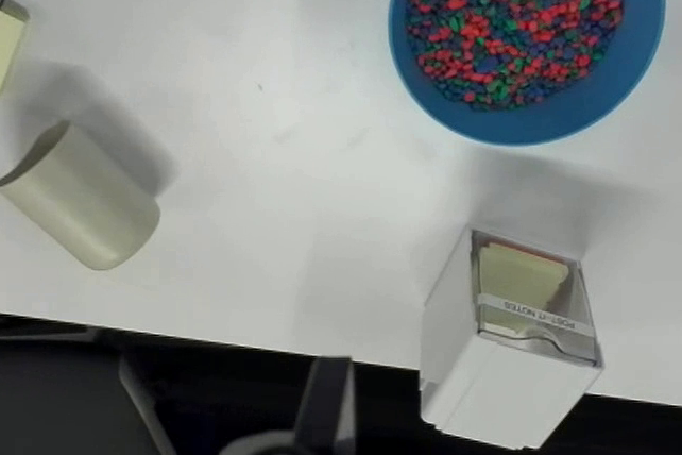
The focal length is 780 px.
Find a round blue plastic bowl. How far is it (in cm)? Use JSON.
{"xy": [521, 124], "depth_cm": 57.9}
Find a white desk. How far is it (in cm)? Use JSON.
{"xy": [266, 213], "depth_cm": 68.3}
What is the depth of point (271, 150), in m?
0.64
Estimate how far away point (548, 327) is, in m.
0.62
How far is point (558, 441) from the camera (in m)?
2.03
